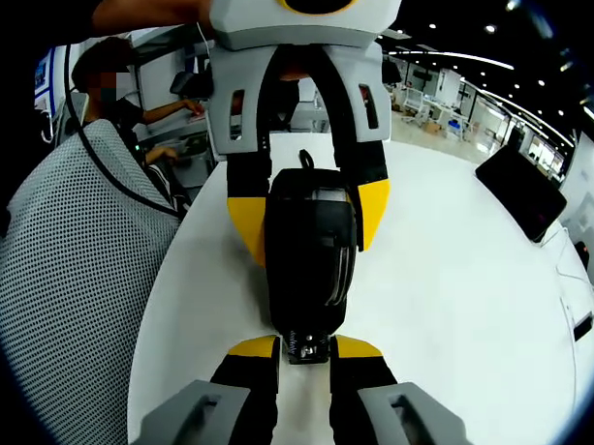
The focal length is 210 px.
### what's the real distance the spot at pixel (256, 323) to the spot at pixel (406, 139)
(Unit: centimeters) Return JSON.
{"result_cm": 302.3}

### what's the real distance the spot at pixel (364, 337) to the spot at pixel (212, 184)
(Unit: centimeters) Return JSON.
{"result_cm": 26.1}

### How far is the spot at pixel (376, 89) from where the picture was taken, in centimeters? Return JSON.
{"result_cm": 9.1}

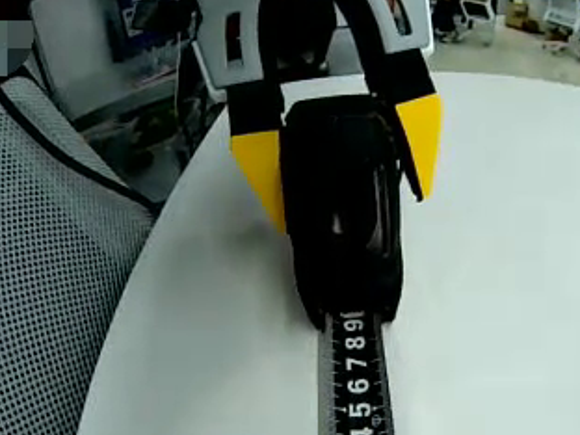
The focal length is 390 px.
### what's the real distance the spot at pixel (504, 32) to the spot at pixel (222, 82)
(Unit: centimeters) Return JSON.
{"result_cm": 449.4}

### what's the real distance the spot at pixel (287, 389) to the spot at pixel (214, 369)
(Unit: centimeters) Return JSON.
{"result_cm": 3.8}

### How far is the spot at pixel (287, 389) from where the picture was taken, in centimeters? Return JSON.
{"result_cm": 15.5}

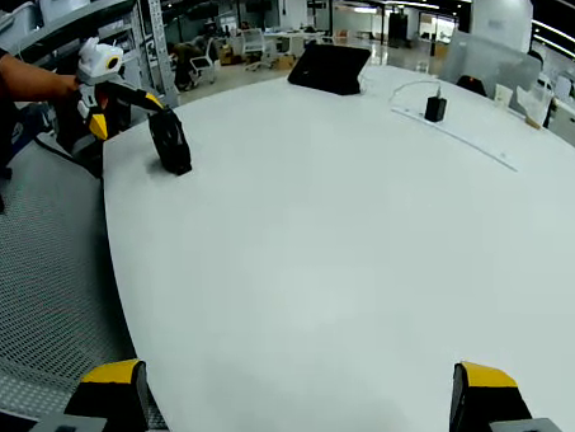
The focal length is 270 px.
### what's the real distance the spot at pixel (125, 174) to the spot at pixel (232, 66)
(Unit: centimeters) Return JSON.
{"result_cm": 463.3}

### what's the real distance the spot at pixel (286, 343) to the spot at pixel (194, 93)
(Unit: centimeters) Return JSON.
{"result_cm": 380.3}

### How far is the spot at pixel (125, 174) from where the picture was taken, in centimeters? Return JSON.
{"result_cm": 39.9}

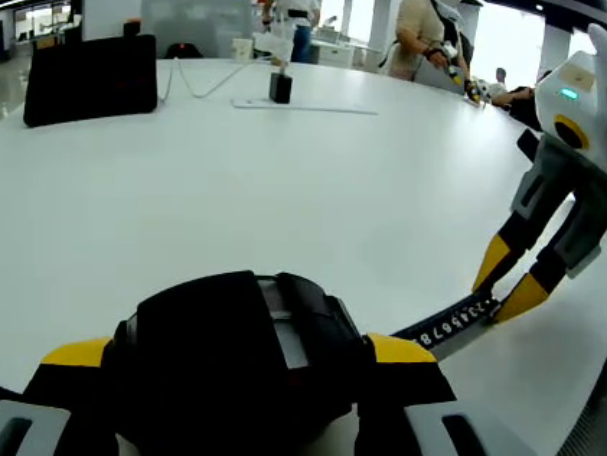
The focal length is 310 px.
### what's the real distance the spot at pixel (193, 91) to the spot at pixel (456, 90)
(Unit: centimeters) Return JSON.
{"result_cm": 145.3}

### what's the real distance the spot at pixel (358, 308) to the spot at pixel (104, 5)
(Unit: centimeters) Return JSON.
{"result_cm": 501.4}

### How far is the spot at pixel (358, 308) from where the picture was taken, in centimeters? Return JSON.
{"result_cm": 20.3}

